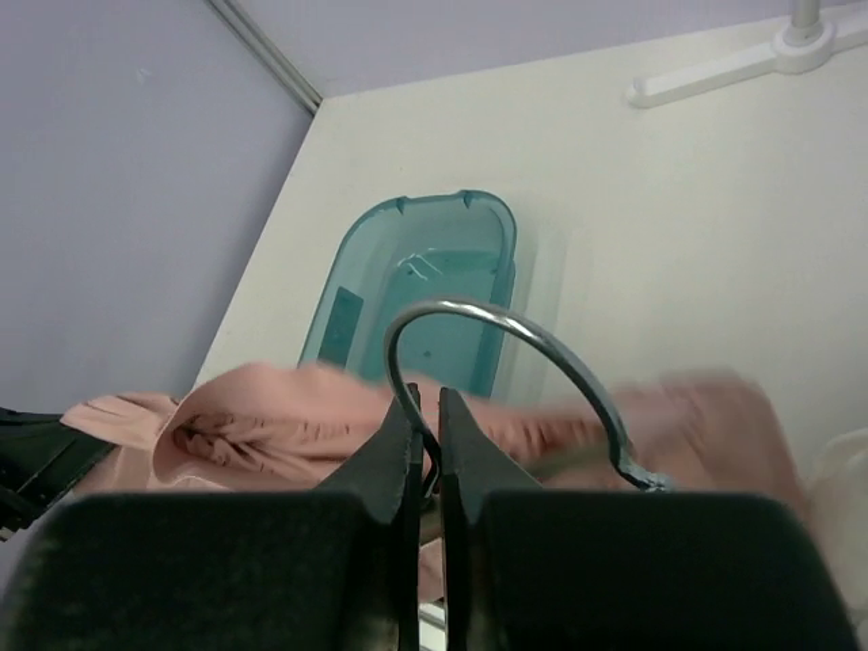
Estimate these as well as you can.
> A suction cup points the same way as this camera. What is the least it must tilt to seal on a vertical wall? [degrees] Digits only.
52
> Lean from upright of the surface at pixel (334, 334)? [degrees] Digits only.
12
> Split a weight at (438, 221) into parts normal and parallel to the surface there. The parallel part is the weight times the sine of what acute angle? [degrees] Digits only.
72
